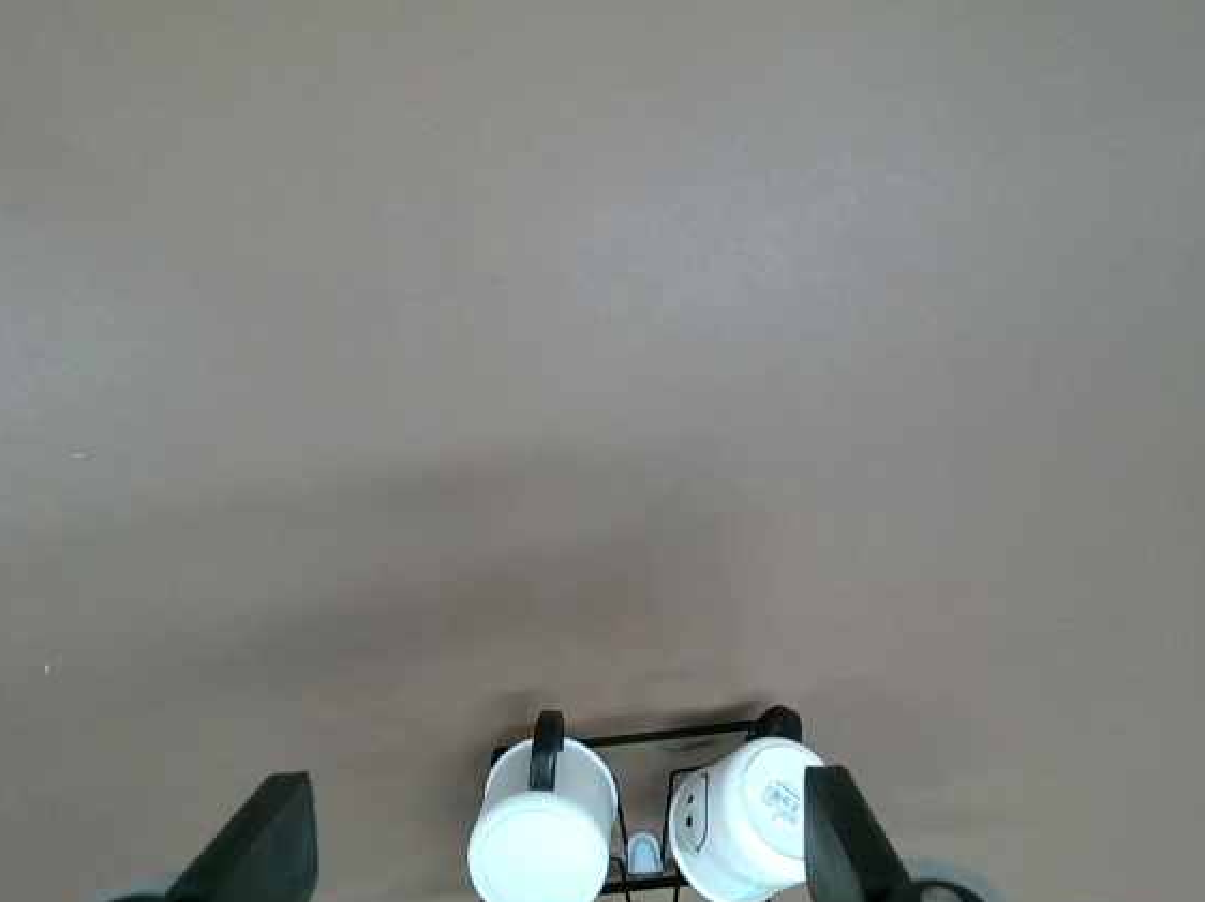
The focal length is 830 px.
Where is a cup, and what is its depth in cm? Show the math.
Location: (541, 832)
Endpoints: (485, 803), (606, 838)
Span in pixels = √((606 − 485)² + (838 − 803)²) = 126 px
Actual span ≈ 7.7 cm
Depth = focal length × actual span ÷ span in pixels = 830 × 7.7 ÷ 126 = 50.7 cm
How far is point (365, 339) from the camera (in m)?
0.596
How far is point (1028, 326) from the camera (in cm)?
59.1
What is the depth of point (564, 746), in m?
0.561
